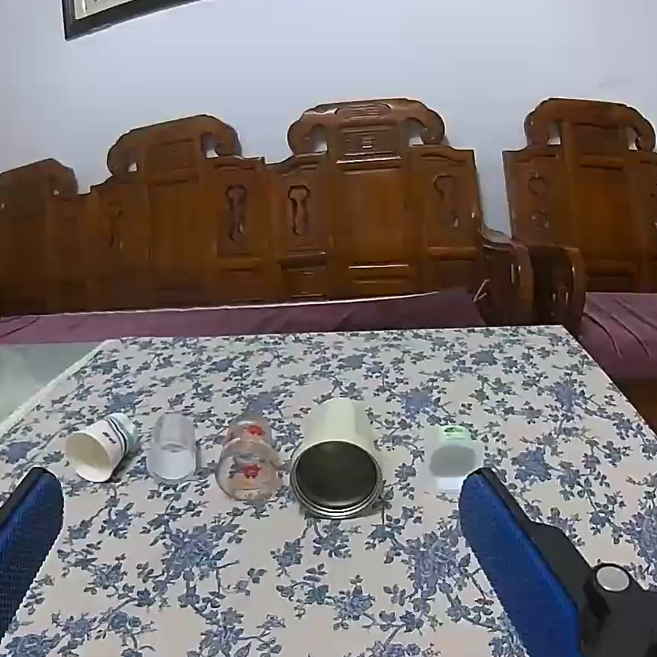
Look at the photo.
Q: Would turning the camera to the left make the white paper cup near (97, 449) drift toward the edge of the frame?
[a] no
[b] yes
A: a
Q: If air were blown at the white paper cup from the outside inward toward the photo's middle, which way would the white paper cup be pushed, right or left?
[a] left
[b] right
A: b
